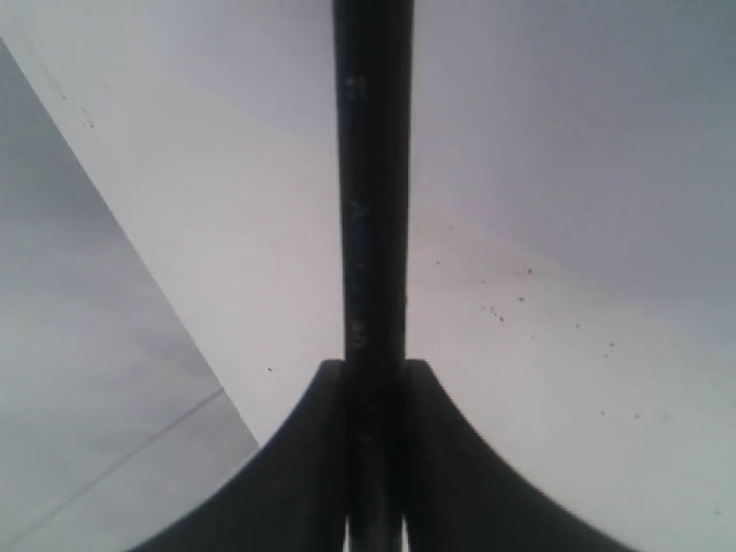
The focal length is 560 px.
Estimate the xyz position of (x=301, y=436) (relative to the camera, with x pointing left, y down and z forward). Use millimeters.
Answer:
(10, 28, 86)

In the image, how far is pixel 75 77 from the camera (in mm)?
265

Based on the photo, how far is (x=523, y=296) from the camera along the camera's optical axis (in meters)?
0.143

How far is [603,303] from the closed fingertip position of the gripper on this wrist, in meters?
0.056

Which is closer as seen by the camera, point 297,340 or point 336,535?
point 336,535

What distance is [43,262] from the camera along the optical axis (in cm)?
33.1

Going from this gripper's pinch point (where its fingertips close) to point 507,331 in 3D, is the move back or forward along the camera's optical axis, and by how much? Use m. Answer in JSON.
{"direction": "forward", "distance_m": 0.032}

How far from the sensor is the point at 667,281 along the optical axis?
0.116 m

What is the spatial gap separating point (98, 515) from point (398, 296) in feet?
1.018

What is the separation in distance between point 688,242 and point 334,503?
0.268ft

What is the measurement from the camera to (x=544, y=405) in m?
0.155

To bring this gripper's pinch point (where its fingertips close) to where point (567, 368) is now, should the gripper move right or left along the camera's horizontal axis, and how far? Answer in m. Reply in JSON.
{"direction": "right", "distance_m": 0.049}

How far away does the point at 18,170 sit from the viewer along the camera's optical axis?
32.9 centimetres

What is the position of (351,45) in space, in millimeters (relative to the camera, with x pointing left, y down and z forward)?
(2, -28, 79)

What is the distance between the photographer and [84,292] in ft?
1.116

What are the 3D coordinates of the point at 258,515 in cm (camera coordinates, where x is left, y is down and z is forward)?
(1.2, 3.1, 6.6)

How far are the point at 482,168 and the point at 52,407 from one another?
0.985ft

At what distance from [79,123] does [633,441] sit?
277 mm

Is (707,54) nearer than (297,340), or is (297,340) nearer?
(707,54)

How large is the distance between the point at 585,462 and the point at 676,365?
4.6cm

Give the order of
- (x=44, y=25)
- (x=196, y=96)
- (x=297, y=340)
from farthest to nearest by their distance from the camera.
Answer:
(x=44, y=25) → (x=297, y=340) → (x=196, y=96)

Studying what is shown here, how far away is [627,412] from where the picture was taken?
0.137 m

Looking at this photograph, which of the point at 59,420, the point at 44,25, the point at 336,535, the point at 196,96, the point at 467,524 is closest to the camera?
the point at 467,524

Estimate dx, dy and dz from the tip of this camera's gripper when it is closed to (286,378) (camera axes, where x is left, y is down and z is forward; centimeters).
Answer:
(3.8, 2.7, 13.8)

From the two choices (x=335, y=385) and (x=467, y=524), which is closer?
(x=467, y=524)

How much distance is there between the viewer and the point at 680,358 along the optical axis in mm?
122

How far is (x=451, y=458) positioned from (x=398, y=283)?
0.093 feet
